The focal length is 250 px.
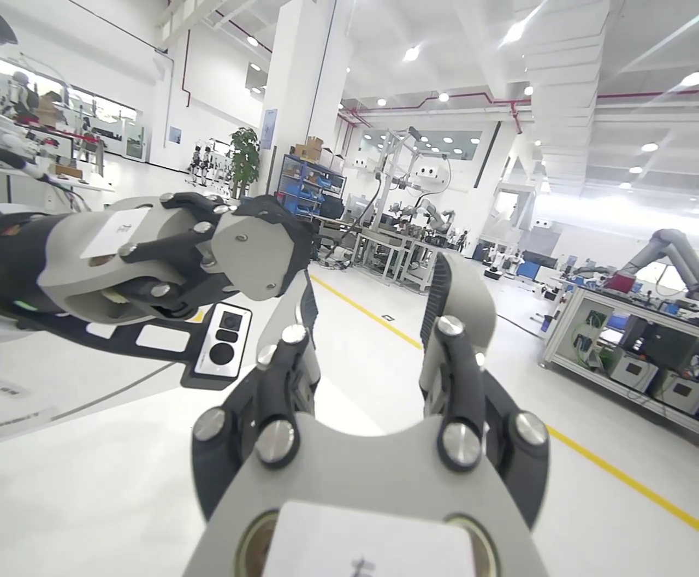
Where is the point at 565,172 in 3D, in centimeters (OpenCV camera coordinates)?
(484.2, -241.3, 603.7)

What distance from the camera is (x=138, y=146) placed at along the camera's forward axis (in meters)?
5.59

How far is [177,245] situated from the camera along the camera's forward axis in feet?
0.38

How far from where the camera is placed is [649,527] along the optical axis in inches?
46.67

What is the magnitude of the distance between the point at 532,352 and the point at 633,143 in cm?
528.1

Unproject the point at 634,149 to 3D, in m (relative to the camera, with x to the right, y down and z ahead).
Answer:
(5.463, -2.487, 5.028)

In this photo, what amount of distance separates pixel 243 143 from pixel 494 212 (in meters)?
6.31

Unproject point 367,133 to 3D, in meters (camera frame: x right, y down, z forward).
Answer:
(-0.077, -3.860, 6.850)

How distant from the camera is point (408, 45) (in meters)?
4.92

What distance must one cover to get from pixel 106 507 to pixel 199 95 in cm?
844.6

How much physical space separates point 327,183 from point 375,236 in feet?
6.01

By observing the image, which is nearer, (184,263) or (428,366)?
(428,366)

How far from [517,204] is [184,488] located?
779.9 cm

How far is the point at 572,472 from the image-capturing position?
139.3cm

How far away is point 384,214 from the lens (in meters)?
4.40

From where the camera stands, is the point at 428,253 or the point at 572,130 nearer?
the point at 428,253

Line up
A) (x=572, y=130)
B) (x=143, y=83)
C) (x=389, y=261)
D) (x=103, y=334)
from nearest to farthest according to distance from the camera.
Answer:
1. (x=103, y=334)
2. (x=389, y=261)
3. (x=572, y=130)
4. (x=143, y=83)

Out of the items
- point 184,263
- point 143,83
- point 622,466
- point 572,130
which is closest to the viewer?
point 184,263

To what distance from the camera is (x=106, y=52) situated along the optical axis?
4.94m

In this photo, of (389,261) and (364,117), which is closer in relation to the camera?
(389,261)

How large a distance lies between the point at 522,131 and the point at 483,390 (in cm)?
766.0

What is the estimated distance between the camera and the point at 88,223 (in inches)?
5.21

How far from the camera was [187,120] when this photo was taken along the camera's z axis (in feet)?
19.99
